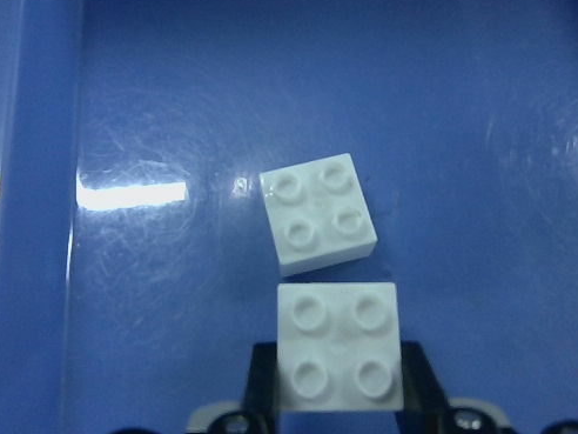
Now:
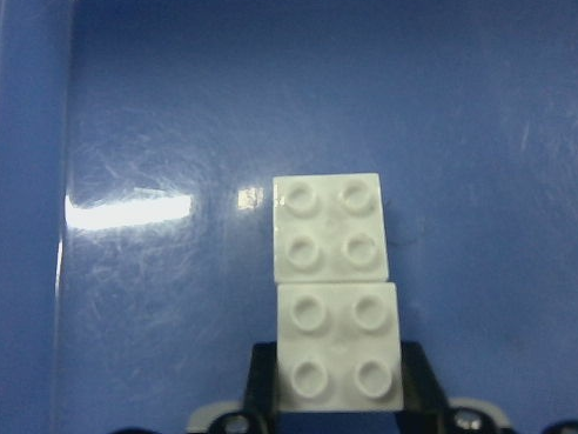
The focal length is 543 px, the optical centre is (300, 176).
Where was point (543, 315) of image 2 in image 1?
[499, 280]
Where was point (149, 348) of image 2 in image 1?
[151, 301]
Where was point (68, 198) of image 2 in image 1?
[79, 168]
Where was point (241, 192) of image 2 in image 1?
[235, 166]
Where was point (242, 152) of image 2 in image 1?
[237, 131]
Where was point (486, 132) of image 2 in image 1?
[457, 118]
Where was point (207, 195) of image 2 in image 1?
[205, 169]
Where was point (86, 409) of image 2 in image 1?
[94, 353]
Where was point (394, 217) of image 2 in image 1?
[371, 191]
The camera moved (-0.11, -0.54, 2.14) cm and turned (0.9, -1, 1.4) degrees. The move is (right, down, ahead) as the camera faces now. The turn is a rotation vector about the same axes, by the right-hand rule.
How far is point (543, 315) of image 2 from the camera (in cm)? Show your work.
In image 1: (499, 280)
Lens distortion: small
Without the rotation = (499, 280) rotated by (-0.9, 1, -1.4) degrees = (513, 285)
Disparity in x = 513 - 543 = -30 px
Pixels from centre = 513 - 300 = 213 px
Depth = (focal length * move right - pixels from centre * move ahead) / disparity = (543 * (-0.11) - 213 * 2.14) / (-30) = (-59.73 - 455.82) / (-30) = -515.55 / (-30) = 17.2 cm
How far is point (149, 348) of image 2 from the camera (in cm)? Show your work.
In image 1: (151, 301)
Lens distortion: small
Without the rotation = (151, 301) rotated by (-0.9, 1, -1.4) degrees = (164, 313)
Disparity in y = 313 - 348 = -35 px
Pixels from centre = 313 - 176 = 137 px
Depth = (focal length * move down - pixels from centre * move ahead) / disparity = (543 * (-0.54) - 137 * 2.14) / (-35) = (-293.22 - 293.18) / (-35) = -586.4 / (-35) = 16.8 cm
